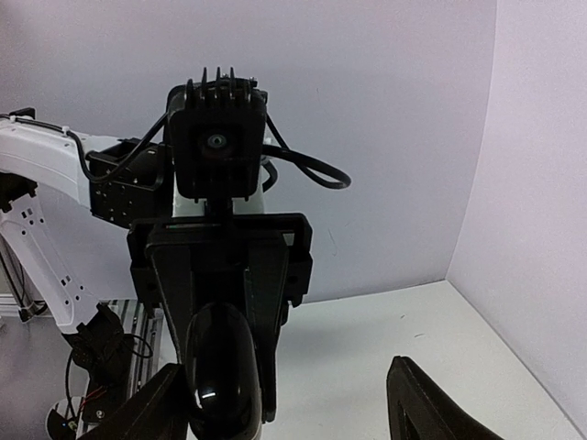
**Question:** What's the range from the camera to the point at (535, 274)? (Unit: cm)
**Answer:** Around 49.4cm.

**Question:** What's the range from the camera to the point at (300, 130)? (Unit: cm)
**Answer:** Around 53.1cm.

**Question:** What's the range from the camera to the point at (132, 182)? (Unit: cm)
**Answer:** Around 22.1cm.

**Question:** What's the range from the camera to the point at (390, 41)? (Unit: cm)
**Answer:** Around 48.9cm.

